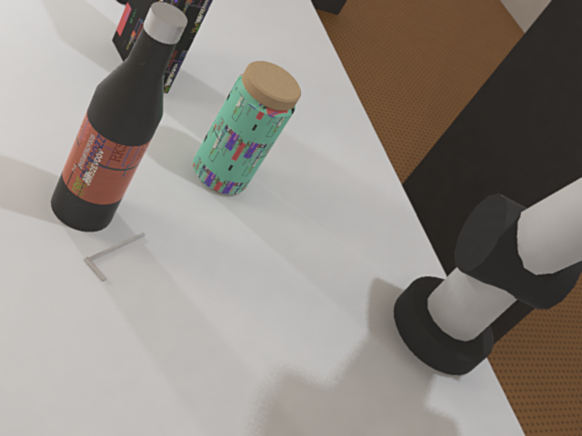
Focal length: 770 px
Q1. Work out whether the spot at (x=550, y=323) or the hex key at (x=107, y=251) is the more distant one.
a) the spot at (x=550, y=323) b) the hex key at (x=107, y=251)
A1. a)

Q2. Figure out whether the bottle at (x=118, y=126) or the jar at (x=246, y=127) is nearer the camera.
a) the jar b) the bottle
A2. b)

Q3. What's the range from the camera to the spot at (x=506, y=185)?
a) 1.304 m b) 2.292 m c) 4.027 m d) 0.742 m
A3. b)

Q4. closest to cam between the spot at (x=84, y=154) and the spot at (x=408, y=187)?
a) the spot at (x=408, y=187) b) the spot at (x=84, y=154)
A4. b)

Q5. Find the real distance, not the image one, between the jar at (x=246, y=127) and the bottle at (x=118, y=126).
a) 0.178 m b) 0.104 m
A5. a)

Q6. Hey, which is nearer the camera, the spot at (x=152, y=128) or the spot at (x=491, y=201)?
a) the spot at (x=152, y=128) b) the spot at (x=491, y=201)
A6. a)

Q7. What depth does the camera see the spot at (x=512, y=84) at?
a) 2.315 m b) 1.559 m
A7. a)

